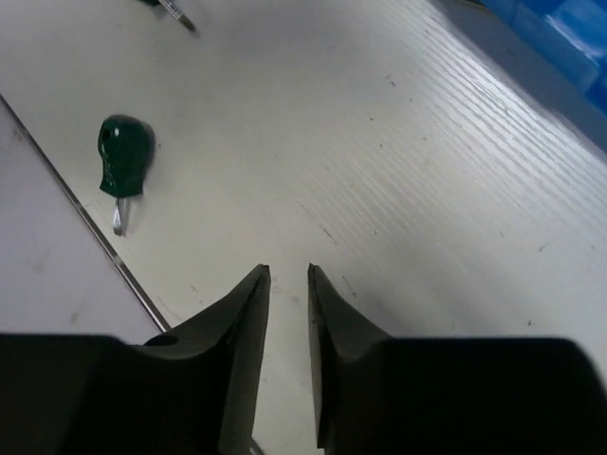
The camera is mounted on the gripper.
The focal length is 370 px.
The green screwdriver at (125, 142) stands 0.032 m high.
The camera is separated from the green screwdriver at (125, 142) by 0.265 m.
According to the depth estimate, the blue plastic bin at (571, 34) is 0.136 m from the camera.
